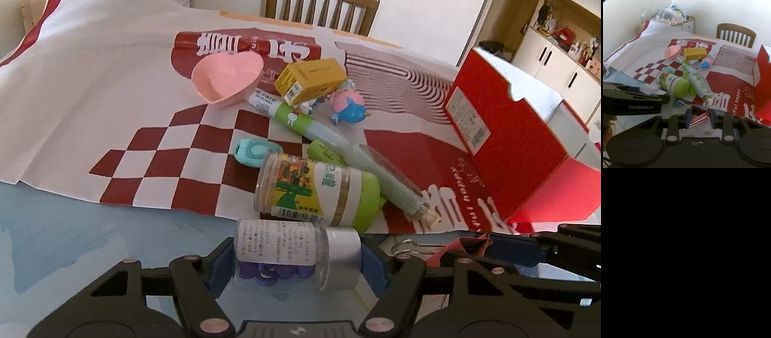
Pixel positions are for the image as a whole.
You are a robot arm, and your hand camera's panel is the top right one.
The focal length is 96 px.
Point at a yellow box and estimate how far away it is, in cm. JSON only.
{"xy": [695, 53], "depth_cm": 28.4}
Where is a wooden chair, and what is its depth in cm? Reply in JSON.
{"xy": [736, 28], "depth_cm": 87.4}
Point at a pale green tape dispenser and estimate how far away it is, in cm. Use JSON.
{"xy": [699, 85], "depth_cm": 22.2}
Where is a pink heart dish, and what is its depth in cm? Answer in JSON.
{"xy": [672, 52], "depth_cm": 32.8}
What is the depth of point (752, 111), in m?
0.21
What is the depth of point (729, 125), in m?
0.07
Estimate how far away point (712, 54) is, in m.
0.37
